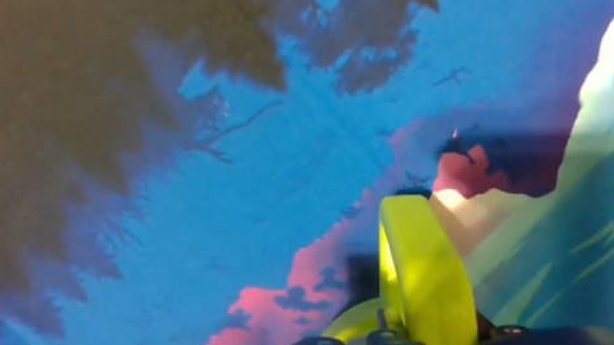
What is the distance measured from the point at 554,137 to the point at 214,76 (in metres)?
0.200

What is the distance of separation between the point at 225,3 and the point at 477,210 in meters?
0.189

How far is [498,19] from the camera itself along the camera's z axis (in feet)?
1.090

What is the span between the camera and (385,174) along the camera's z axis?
0.340 m

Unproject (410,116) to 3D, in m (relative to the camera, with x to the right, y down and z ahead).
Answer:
(0.060, -0.033, 0.337)

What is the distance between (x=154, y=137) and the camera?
34.0 centimetres

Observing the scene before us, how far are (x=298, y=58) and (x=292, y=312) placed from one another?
14.9 centimetres

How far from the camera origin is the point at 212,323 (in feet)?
1.139

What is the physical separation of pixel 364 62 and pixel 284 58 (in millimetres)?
46

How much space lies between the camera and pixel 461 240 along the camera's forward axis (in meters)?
0.343

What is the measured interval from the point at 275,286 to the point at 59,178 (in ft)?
0.454

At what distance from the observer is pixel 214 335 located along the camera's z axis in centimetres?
34.8

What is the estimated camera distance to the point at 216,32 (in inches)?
13.19

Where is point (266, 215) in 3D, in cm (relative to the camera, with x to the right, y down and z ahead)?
(-2.4, 2.5, 34.3)

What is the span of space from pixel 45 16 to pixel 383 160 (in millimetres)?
206

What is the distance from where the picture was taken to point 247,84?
337 mm

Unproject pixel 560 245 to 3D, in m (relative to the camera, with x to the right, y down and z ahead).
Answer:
(0.151, 0.043, 0.342)

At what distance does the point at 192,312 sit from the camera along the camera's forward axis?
1.138 feet
